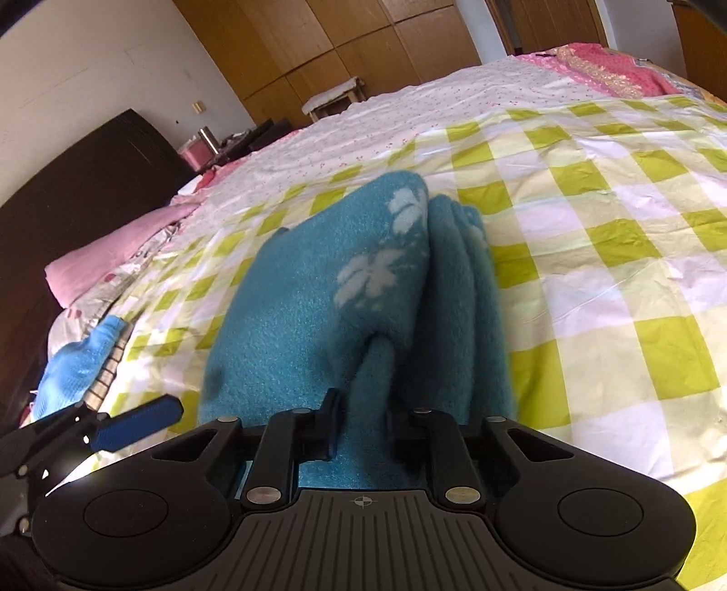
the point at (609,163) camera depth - 10.8 inches.
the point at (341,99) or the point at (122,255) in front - The point at (122,255).
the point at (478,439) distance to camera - 3.3 inches.
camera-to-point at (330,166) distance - 25.4 inches.
